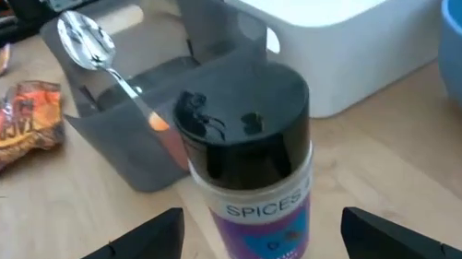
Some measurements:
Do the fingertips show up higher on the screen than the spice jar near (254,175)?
No.
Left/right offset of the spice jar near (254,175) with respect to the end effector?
3 millimeters left.
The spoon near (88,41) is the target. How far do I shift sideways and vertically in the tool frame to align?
Move the gripper 147 millimeters left and 70 millimeters up.
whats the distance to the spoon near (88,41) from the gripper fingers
About 264 millimeters from the spoon near (88,41).
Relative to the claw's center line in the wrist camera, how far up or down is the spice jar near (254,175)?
Go 19 millimeters up.
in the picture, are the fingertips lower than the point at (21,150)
Yes.
